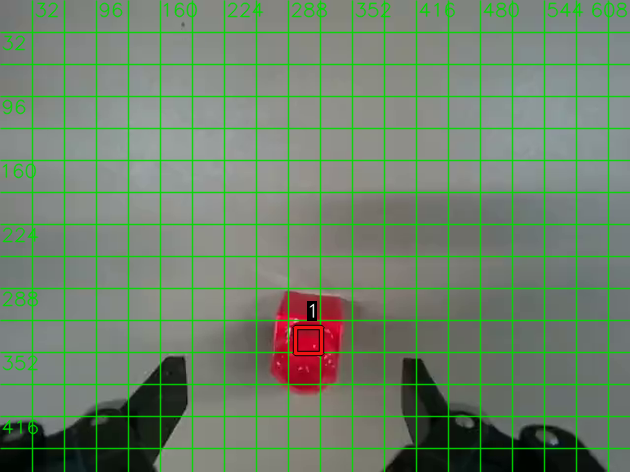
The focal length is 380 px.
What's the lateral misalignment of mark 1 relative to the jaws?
Something like 5 millimetres right.
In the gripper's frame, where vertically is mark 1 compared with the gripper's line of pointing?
Roughly 7 millimetres up.
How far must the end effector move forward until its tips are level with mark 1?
Around 8 millimetres to go.
